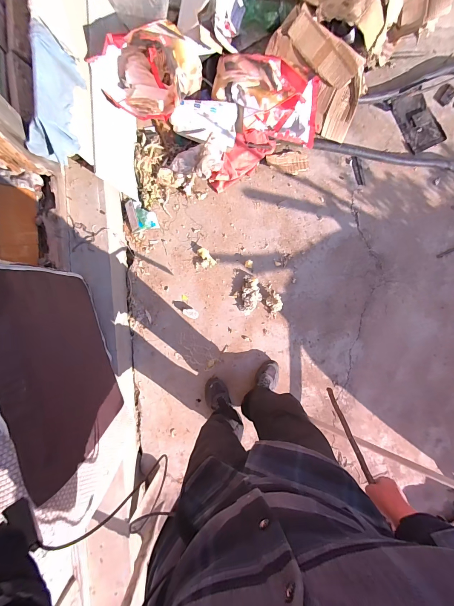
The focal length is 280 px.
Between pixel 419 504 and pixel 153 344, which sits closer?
pixel 153 344

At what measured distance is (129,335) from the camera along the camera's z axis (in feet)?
4.080

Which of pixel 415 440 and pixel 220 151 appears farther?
pixel 415 440

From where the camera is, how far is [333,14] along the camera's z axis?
1.130m

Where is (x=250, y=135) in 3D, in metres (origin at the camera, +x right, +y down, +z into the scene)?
(0.106, -0.752, 1.276)

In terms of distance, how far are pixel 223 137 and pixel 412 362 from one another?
4.651ft

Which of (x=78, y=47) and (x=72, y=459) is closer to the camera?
(x=72, y=459)

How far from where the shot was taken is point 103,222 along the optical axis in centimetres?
110.1

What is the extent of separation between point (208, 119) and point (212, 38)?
0.324 m

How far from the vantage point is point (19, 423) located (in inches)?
20.62

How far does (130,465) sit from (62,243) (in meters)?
0.888

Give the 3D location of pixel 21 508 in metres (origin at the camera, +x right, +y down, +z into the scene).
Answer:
(-0.307, 0.306, 0.423)

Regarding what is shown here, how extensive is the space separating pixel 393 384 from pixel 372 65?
157.1cm

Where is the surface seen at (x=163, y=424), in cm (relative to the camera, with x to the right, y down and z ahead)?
(-28.5, 54.2, 126.8)

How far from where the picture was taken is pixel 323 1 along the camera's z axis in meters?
1.126

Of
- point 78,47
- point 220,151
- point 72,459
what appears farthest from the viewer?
point 220,151

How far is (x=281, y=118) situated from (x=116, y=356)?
3.964 feet

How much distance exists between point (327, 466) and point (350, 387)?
3.124 feet

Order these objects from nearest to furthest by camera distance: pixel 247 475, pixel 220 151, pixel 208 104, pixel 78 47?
1. pixel 247 475
2. pixel 78 47
3. pixel 208 104
4. pixel 220 151

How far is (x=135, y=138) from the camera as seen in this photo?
126.5cm

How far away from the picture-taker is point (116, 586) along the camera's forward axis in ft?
3.436

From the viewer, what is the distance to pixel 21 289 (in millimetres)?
631

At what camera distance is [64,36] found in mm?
858
